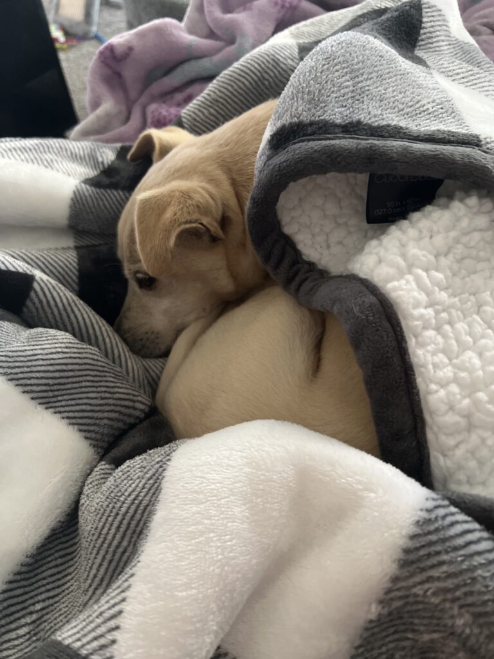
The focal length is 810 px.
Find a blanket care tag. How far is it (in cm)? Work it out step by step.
Position in the image: (398, 195)
Endpoints: (365, 207), (442, 182)
Apparent size = √((442 − 365)² + (207 − 182)²) = 81 px
Actual size ≈ 4.5 cm
Distance from the camera = focal length × actual size ÷ apparent size = 810 × 4.5 ÷ 81 = 45.0 cm
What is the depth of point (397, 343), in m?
0.405
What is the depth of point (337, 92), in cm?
44.1
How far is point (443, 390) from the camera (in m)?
0.404
